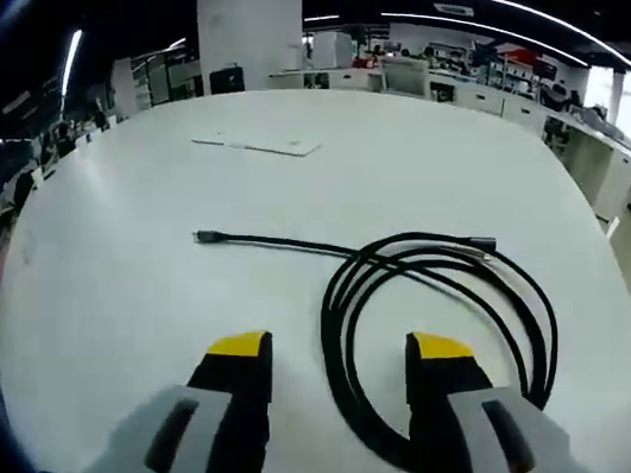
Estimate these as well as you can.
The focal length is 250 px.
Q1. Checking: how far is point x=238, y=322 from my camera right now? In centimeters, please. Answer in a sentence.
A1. Seen from the camera, point x=238, y=322 lies at a depth of 15.5 cm.

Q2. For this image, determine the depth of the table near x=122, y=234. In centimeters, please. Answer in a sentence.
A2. The z-distance from the camera to the table near x=122, y=234 is 24.1 cm.

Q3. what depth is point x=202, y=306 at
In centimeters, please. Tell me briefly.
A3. In camera coordinates, point x=202, y=306 has a depth of 16.7 cm.

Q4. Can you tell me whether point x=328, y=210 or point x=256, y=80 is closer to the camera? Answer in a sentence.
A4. Comparing how far point x=328, y=210 and point x=256, y=80 are from the camera, the nearer is point x=328, y=210.

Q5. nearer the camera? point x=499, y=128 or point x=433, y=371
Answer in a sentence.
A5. In this photo, of point x=499, y=128 and point x=433, y=371, the one closer to the camera is point x=433, y=371.

